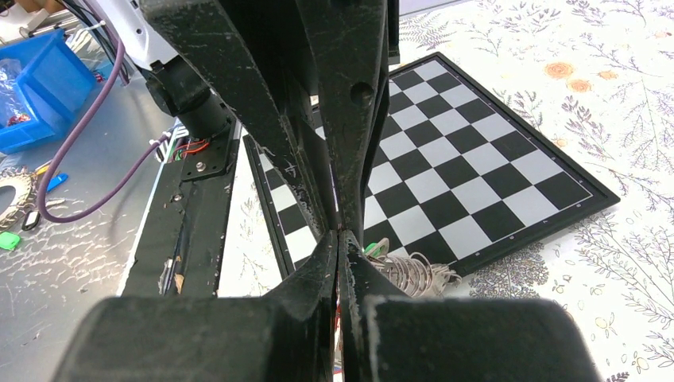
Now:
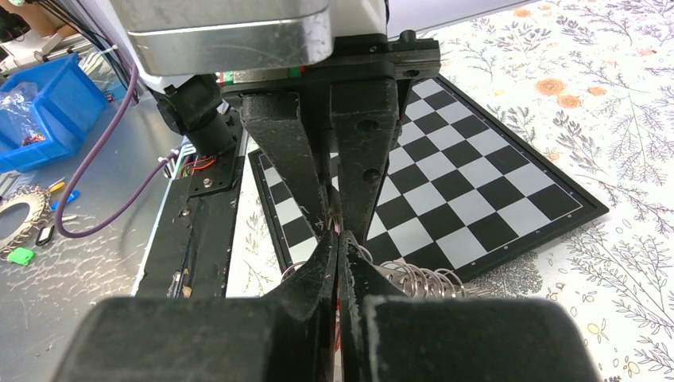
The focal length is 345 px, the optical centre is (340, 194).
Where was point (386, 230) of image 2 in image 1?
[387, 218]
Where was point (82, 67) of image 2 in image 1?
[69, 44]
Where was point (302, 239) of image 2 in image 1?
[298, 227]
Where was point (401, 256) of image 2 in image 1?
[402, 246]
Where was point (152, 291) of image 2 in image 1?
[143, 279]
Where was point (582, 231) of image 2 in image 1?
[590, 222]
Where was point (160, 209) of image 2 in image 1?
[151, 194]
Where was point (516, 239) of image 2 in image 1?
[522, 229]
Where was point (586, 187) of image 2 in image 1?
[596, 175]
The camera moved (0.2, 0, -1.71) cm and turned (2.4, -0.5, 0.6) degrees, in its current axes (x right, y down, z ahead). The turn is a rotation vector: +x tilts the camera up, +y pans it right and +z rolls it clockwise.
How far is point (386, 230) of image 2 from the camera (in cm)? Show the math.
Same point in image 1: (387, 218)
Lens distortion: small
Corrected for the turn = (387, 218) rotated by (-2.4, 0.5, -0.6) degrees = (391, 232)
Shift in x = 391 − 386 = 5 px, too small to triangulate
Estimated depth ≈ 37.2 cm
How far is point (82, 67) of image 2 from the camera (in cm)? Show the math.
Same point in image 1: (69, 44)
Lens distortion: small
Corrected for the turn = (69, 44) rotated by (-2.4, 0.5, -0.6) degrees = (77, 65)
Shift in x = 77 − 82 = -5 px, too small to triangulate
Estimated depth ≈ 93.7 cm
